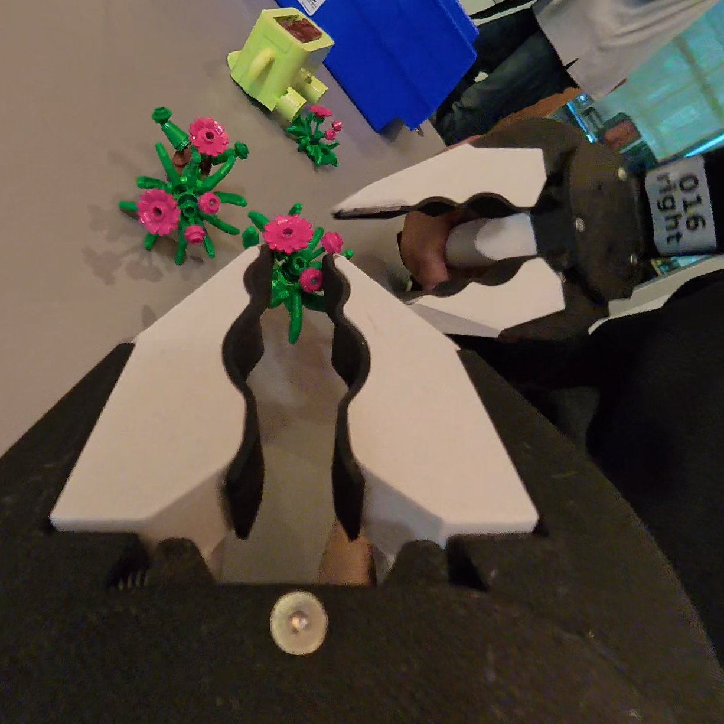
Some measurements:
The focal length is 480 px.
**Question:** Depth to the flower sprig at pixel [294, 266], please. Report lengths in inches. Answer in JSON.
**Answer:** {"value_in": 5.7}

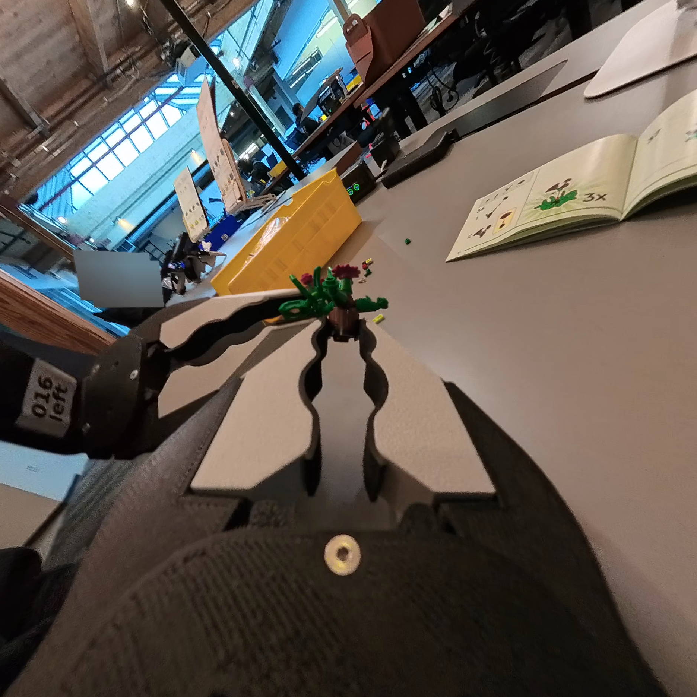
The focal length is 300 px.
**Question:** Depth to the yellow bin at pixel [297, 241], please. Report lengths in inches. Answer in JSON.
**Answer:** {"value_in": 20.1}

